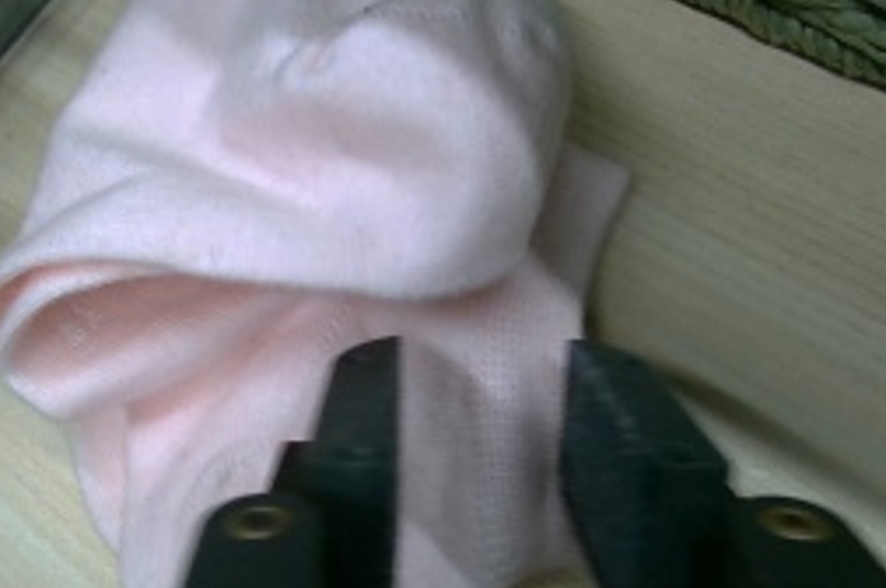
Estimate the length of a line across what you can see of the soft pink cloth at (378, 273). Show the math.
Physical size ~ 8.4 cm
Edge pixels: (7, 249), (584, 287)
Size in the image = sqrt((584 - 7)**2 + (287 - 249)**2) = 578 px
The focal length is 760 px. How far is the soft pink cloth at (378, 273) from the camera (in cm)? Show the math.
Depth = focal length * physical size / size in the image = 760 * 8.4 / 578 = 11.0 cm
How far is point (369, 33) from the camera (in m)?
0.100
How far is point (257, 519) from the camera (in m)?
0.070
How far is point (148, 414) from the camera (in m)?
0.104
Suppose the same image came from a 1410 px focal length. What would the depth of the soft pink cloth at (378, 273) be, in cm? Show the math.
Depth = focal length * physical size / size in the image = 1410 * 8.4 / 578 = 20.5 cm
